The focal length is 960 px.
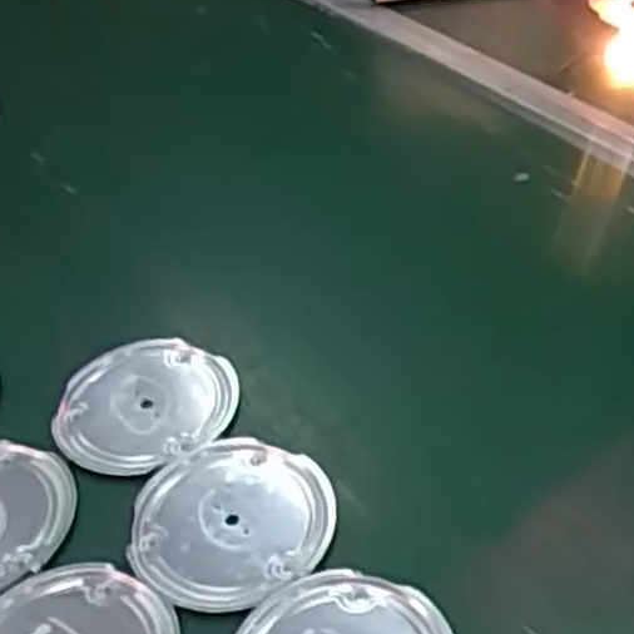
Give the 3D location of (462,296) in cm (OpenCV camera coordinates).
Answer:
(10.3, -1.5, 66.7)

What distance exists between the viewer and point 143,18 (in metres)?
1.19

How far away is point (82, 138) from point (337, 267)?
1.950 feet

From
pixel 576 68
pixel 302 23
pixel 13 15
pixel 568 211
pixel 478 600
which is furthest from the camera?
pixel 13 15

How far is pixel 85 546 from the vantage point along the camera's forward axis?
51.6cm

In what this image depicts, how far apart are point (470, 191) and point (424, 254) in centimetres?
7.7

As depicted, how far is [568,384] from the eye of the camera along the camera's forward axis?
1.899 feet

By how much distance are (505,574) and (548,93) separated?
0.48 m

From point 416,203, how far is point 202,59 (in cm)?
47.3

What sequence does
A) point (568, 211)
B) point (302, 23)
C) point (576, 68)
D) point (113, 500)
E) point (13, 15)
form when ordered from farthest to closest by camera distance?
point (13, 15), point (302, 23), point (576, 68), point (568, 211), point (113, 500)

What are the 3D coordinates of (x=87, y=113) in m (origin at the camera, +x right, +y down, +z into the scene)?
(-0.287, -0.257, 1.224)

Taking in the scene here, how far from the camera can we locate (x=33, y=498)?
0.56 m

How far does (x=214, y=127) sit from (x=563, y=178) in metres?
0.48

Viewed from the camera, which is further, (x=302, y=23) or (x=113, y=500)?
(x=302, y=23)

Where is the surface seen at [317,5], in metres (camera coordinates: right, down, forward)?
(0.001, -0.328, 0.999)

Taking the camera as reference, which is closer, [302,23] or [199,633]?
[199,633]

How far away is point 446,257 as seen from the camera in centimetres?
70.6

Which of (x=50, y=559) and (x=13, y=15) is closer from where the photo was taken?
(x=50, y=559)

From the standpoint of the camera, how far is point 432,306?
666 millimetres

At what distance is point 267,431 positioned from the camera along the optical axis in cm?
57.7

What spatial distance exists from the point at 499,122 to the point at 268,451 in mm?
408

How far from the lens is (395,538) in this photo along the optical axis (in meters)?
0.51

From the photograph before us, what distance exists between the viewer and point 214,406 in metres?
0.58
